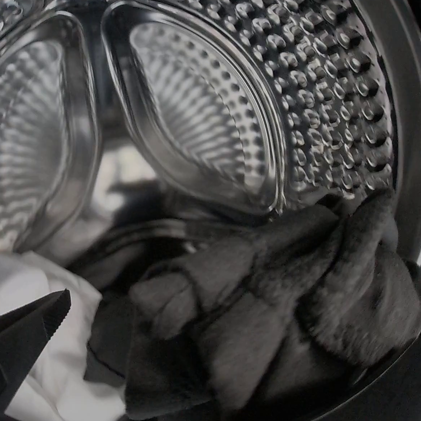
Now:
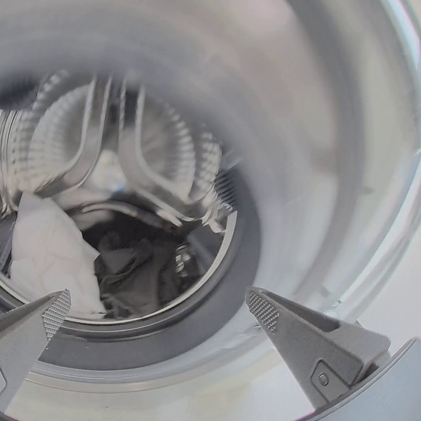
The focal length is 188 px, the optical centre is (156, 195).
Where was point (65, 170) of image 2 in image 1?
[47, 195]
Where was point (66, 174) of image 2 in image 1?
[50, 201]
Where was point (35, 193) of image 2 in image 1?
[14, 250]
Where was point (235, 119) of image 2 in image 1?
moved
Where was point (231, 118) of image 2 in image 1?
moved
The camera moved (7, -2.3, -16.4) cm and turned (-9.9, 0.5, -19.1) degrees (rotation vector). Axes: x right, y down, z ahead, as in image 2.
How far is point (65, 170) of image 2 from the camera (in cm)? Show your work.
Match in image 1: (47, 195)
Lens distortion: too large to triangulate
Depth ≈ 35.0 cm
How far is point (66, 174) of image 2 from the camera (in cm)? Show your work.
Match in image 1: (50, 201)
Lens distortion: too large to triangulate
Depth ≈ 35.2 cm
